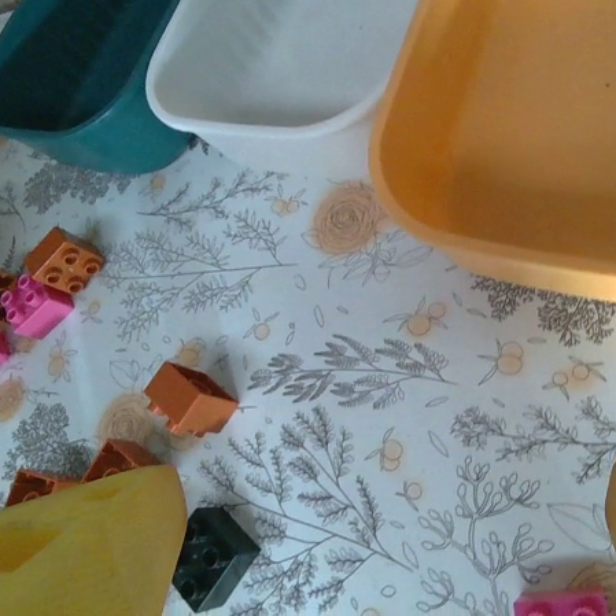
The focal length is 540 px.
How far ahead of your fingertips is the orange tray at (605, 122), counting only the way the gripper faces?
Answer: 199 mm
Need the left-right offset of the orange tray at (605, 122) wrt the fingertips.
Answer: right 106 mm
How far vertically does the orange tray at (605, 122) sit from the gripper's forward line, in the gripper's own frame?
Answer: up 34 mm
